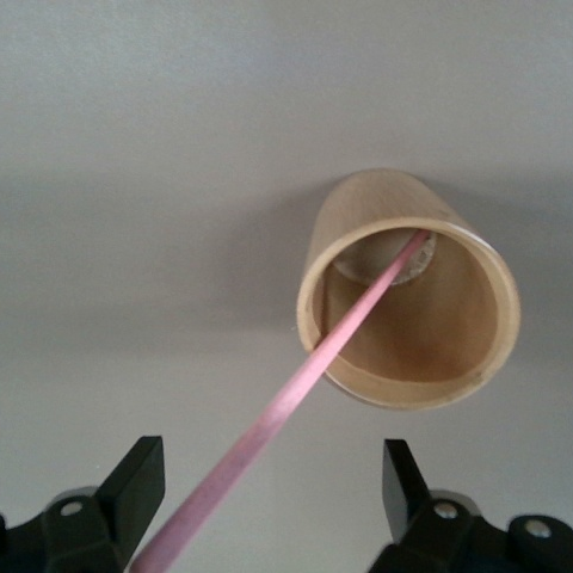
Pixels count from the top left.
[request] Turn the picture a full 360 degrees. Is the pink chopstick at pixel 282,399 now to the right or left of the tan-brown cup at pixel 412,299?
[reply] left
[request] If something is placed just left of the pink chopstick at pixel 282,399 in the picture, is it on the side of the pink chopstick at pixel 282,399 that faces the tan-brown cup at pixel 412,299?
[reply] no
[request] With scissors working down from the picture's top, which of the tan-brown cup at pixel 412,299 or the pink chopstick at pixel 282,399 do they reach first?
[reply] the tan-brown cup
